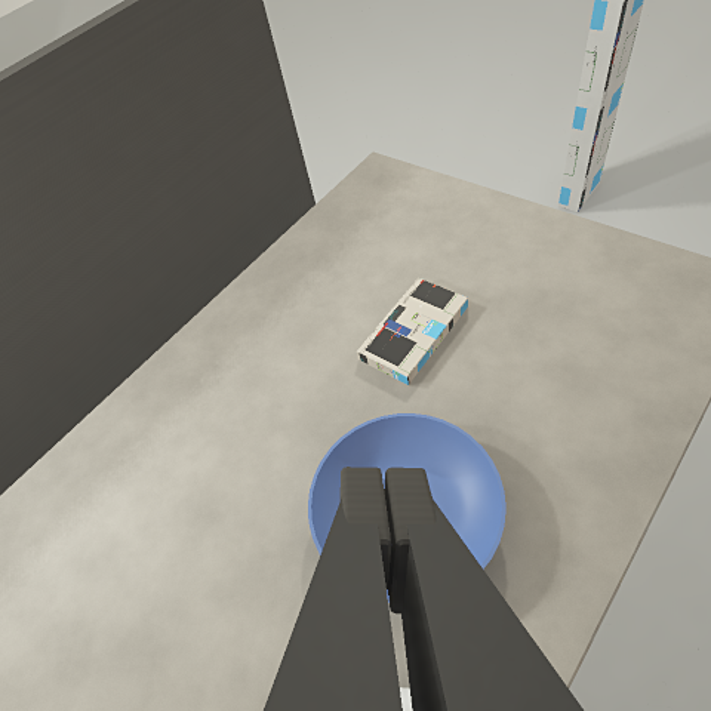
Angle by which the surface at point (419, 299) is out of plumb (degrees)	90
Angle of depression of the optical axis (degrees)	53
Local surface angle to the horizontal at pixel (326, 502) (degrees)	44
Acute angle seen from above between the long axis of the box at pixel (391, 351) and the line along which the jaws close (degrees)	53
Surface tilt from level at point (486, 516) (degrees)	43
